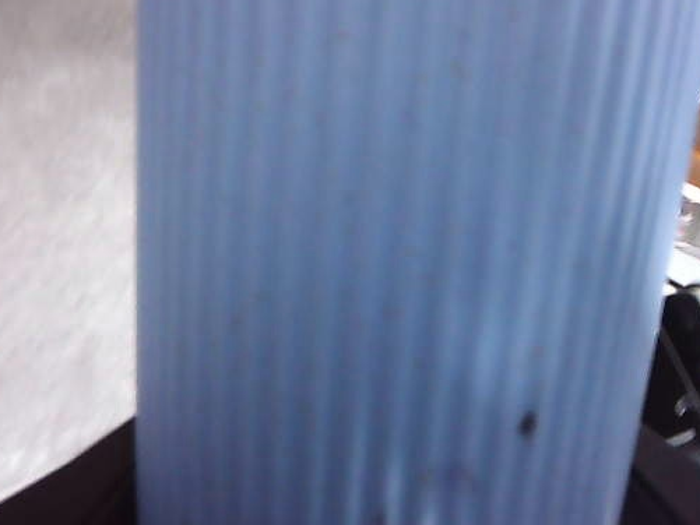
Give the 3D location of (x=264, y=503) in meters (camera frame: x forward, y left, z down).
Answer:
(0.065, 0.008, 0.024)

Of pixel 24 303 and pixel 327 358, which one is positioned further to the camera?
pixel 24 303

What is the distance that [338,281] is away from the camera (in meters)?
0.06

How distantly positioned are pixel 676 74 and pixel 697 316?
0.24 m

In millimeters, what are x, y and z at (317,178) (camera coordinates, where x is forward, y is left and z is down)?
(56, 3, -7)

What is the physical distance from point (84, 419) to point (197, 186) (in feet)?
1.01

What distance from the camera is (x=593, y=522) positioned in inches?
2.87

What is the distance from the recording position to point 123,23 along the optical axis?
8.27 inches

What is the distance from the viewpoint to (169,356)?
0.222ft

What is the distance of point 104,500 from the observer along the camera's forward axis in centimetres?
7.7

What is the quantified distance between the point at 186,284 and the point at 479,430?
0.105 feet

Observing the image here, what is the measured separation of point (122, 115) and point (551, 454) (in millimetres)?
211

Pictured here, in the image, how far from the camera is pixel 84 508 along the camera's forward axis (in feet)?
0.24

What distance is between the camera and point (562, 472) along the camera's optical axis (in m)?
0.07

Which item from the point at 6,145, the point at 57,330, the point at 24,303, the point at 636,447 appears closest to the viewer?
the point at 636,447

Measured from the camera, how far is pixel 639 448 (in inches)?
3.21

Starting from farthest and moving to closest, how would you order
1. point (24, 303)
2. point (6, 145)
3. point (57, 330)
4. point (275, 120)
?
1. point (57, 330)
2. point (24, 303)
3. point (6, 145)
4. point (275, 120)

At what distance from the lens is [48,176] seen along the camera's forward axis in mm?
219

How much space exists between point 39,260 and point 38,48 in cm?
8.3

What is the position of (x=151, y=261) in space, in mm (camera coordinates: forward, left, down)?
(68, 21, 0)

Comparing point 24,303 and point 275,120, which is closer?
point 275,120

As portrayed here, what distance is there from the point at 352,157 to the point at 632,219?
0.03 metres

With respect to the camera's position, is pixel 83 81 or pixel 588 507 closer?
pixel 588 507
